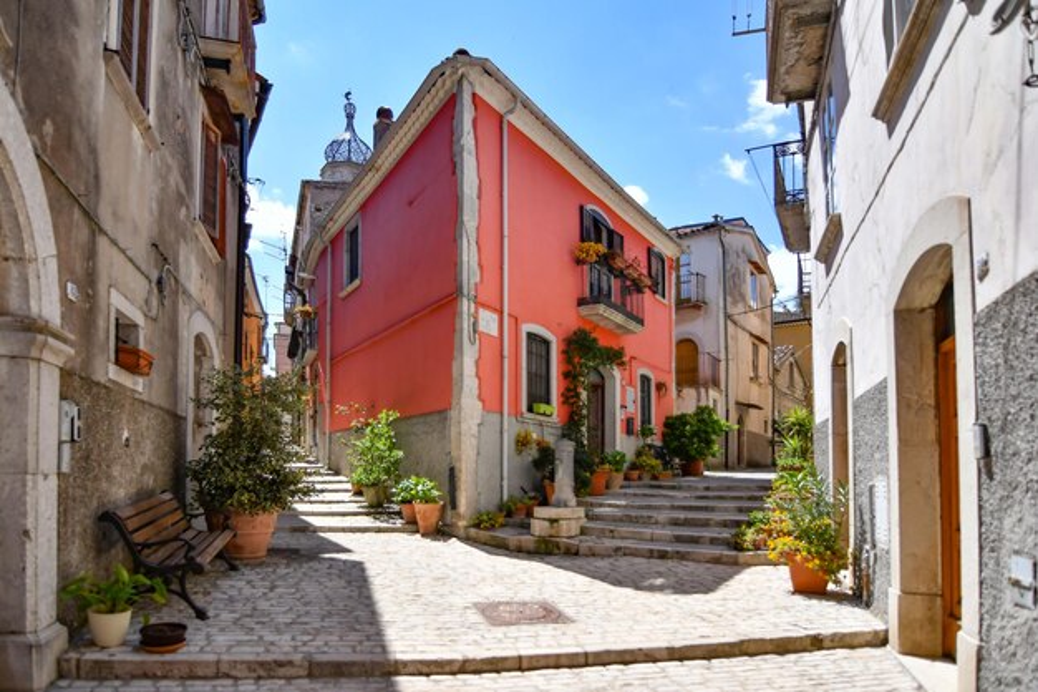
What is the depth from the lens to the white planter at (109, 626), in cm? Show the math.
Opposite edges: (87, 617), (131, 617)
Physical span across the view ≈ 29.1 cm
Span in pixels = 131 - 87 = 44 px
Focal length ≈ 820 px
Distance from the camera = focal length * physical span / span in pixels = 820 * 29.1 / 44 = 542.3 cm
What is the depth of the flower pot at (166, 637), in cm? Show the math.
Opposite edges: (139, 637), (186, 637)
Physical span across the view ≈ 30.2 cm
Span in pixels = 186 - 139 = 47 px
Distance from the camera = focal length * physical span / span in pixels = 820 * 30.2 / 47 = 526.9 cm
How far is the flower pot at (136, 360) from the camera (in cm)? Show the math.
Opposite edges: (115, 354), (153, 365)
Physical span across the view ≈ 32.5 cm
Span in pixels = sqrt((153 - 115)^2 + (365 - 354)^2) = 40 px
Distance from the camera = focal length * physical span / span in pixels = 820 * 32.5 / 40 = 666.2 cm
